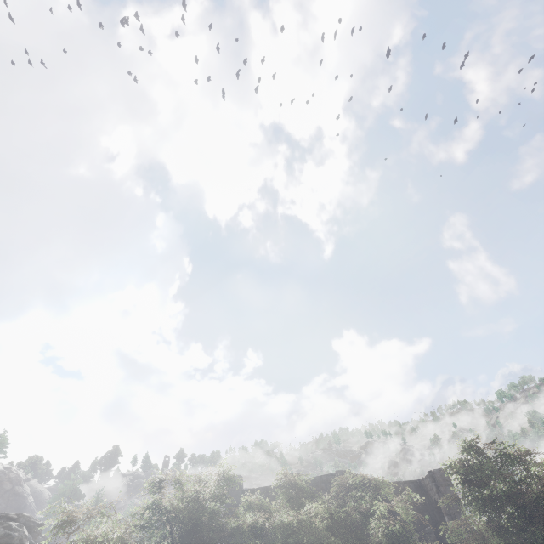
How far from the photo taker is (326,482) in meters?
22.7

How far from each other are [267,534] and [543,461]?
1806 cm

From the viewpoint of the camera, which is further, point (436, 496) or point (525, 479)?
point (436, 496)

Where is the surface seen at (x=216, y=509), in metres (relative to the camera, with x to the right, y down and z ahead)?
(-2.80, 11.96, 13.69)

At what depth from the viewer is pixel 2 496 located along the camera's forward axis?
4731 cm

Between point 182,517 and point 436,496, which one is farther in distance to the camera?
point 436,496

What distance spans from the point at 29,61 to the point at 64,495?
96124 millimetres

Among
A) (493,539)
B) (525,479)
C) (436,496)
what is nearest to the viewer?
(493,539)

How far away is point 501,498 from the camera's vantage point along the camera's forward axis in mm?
14648

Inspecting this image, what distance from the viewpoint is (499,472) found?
15062mm

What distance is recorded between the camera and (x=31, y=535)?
18.3 m

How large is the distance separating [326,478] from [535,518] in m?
14.1

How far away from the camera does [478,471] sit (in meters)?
15.9

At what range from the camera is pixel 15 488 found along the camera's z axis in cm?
4947

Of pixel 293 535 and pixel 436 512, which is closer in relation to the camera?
pixel 293 535

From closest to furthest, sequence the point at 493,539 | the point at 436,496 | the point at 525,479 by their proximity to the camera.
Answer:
the point at 493,539 → the point at 525,479 → the point at 436,496

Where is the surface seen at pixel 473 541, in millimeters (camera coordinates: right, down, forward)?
(8955, 11985, 12117)

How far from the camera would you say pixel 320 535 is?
12.5m

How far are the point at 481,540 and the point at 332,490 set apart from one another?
23.0ft

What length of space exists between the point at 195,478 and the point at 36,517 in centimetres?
6179

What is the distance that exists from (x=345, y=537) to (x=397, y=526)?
7.98 ft

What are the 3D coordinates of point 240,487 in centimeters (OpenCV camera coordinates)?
(-258, 1789, 2258)

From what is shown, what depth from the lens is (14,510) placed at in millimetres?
48812
